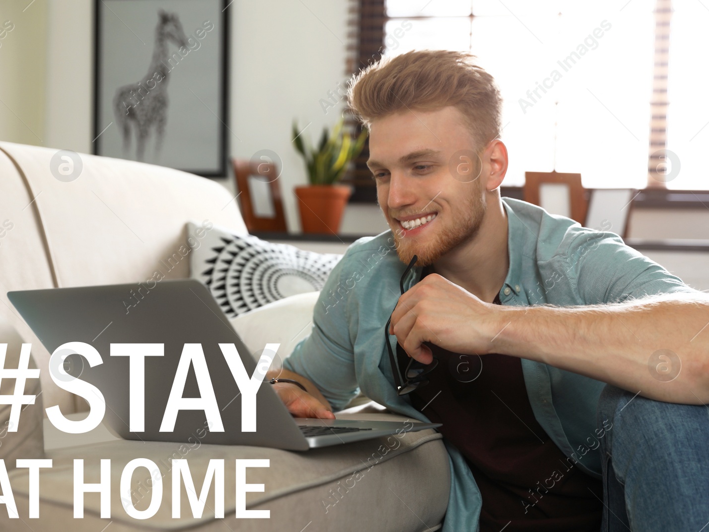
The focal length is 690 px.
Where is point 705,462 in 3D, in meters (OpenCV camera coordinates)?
(0.38, 0.21, 0.75)

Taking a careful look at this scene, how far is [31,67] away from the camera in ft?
9.64

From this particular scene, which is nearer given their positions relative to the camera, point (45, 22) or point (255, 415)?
point (255, 415)

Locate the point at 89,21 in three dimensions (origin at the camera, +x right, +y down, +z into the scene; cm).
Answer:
(-113, -105, 299)

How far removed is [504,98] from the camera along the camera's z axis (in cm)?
130

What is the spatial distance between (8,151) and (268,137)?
1.51 metres

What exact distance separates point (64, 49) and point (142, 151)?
1.94ft

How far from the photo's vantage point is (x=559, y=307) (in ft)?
3.08

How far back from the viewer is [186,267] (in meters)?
1.68

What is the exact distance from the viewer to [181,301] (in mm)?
688

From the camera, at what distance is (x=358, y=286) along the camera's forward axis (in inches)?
47.1

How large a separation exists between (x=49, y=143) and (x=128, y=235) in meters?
1.72

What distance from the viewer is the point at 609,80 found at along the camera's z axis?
2.52 metres

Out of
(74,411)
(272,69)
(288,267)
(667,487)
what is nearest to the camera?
(667,487)

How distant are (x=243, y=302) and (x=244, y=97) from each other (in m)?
1.42

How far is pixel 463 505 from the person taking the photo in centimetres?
106

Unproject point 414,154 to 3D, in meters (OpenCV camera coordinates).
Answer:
(0.10, -0.19, 1.16)

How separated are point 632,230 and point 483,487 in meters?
1.79

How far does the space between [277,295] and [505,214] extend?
66 cm

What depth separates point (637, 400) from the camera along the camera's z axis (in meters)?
0.82

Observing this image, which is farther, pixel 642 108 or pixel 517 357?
pixel 642 108

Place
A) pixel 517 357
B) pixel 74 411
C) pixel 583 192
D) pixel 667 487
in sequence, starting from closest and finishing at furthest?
pixel 667 487
pixel 517 357
pixel 74 411
pixel 583 192

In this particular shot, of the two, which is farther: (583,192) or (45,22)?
(45,22)
